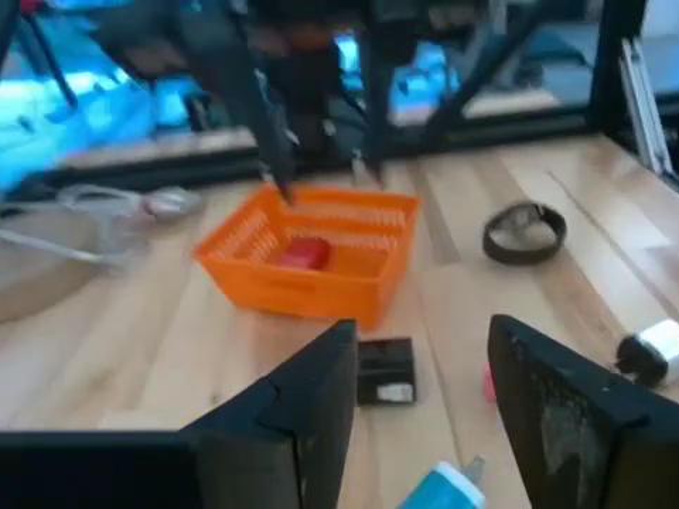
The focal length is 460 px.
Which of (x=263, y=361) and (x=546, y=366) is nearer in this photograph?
(x=546, y=366)

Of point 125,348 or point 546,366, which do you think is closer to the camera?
point 546,366

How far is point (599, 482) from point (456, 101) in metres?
0.518

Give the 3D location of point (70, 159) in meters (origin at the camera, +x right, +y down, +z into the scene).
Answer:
(-0.389, -0.139, 0.705)

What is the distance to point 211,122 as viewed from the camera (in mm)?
2420

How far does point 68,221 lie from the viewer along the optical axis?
478 mm

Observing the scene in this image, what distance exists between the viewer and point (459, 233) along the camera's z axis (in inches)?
16.41

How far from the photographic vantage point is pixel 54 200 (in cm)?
57.7

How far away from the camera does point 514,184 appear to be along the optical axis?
18.71 inches

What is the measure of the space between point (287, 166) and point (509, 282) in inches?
8.51

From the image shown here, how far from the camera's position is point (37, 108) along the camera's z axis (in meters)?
3.777

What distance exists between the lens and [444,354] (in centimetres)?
30.5

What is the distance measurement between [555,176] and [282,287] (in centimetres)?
32.8

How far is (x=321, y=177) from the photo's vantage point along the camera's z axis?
55.4cm

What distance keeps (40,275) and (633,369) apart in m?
0.459

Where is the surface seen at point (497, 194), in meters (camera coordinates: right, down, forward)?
(0.165, -0.063, 0.464)

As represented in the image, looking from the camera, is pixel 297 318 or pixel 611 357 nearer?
pixel 611 357

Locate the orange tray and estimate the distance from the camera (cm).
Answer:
[306, 255], 39.9 cm
